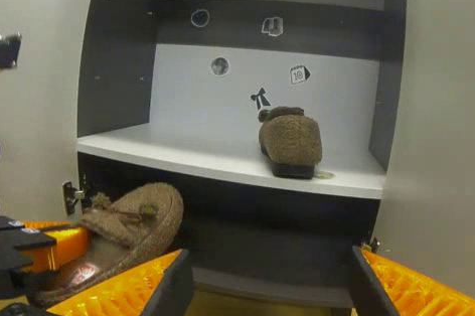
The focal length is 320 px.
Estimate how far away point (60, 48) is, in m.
0.37
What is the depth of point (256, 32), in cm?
65.3
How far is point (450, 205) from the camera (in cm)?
20.2
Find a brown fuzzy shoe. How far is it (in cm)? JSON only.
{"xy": [292, 131], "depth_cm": 39.8}
